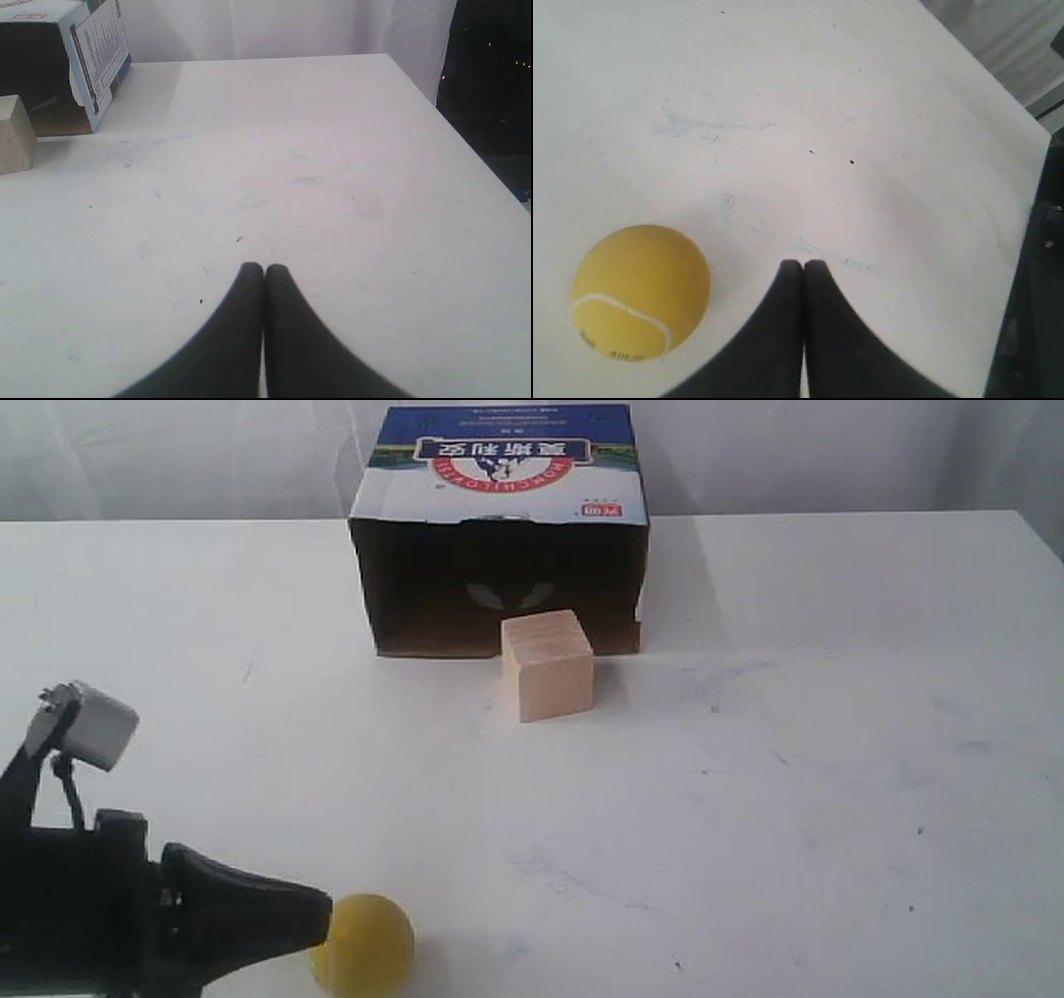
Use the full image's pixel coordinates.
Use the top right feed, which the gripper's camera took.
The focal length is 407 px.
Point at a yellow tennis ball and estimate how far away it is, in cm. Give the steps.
Location: (640, 292)
Edge pixels: (581, 263), (700, 322)
Size in pixels = sqrt((700 - 581)^2 + (322 - 263)^2) = 133 px
True size ≈ 5.4 cm
Depth = focal length * true size / size in pixels = 407 * 5.4 / 133 = 16.5 cm
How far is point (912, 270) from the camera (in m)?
0.315
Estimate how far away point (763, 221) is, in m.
0.277
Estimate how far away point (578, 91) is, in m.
0.269
